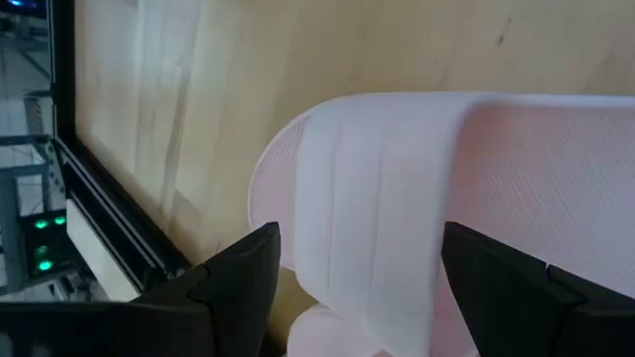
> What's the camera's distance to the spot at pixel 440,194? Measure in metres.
Close to 0.10 metres.
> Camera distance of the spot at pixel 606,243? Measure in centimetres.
The depth is 12 centimetres.
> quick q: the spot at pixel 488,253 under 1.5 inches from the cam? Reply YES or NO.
NO
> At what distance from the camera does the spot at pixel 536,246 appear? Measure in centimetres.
13 centimetres from the camera.
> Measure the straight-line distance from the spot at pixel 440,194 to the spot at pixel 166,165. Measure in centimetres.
Around 26 centimetres.
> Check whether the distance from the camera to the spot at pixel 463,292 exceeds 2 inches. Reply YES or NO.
YES
